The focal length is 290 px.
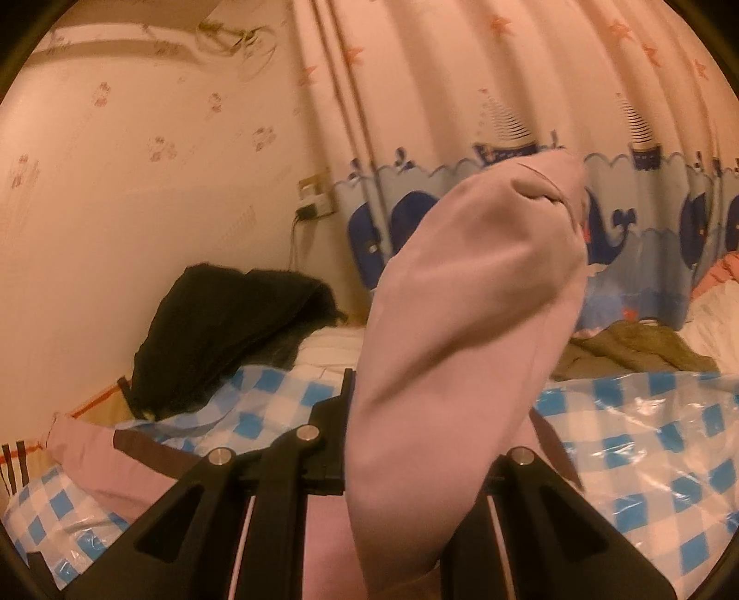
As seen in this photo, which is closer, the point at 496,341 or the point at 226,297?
the point at 496,341

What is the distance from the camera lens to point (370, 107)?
23.88 inches

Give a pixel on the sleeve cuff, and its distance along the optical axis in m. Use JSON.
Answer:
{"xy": [466, 332], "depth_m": 0.067}

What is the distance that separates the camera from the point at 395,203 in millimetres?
678

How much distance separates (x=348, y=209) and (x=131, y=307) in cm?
67.0

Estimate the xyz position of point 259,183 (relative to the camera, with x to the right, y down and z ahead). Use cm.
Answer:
(-43.5, -48.7, 97.4)

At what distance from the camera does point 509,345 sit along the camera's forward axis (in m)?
0.065

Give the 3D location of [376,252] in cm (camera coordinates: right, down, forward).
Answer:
(1.4, -14.1, 71.6)

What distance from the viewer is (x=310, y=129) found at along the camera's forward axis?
33.04 inches

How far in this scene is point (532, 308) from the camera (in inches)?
2.56

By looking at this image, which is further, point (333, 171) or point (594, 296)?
point (333, 171)

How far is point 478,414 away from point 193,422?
0.658 metres

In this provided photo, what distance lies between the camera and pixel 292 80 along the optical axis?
2.587 ft

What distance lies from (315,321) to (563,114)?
832 millimetres

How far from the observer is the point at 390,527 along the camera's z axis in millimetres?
53

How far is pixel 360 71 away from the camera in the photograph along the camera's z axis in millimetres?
570

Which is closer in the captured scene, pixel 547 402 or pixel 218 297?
pixel 547 402

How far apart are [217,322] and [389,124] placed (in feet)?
2.181
